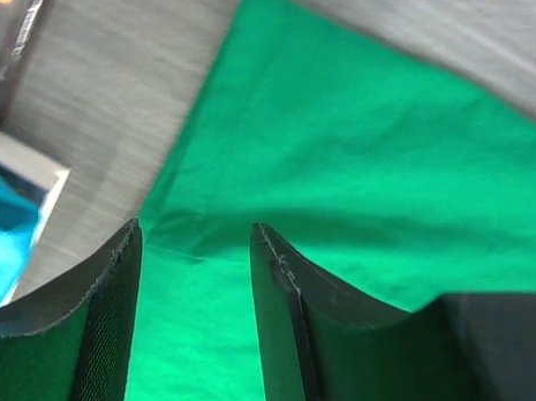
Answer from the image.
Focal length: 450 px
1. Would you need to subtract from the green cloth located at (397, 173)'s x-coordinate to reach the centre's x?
yes
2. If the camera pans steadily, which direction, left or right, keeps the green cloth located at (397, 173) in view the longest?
right
